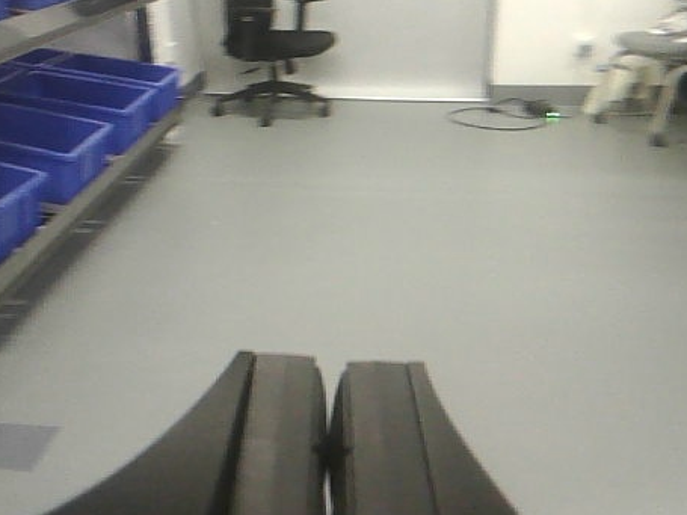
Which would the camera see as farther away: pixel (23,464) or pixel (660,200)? As for pixel (23,464) and pixel (660,200), the farther away is pixel (660,200).
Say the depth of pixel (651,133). The z-distance from the camera to pixel (651,133) is 3.47 m.
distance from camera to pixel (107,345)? The z-distance from the camera to pixel (107,345) is 1.88 m.
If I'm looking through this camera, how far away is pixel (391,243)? The camera is separated from pixel (391,243) by 2.45 m.
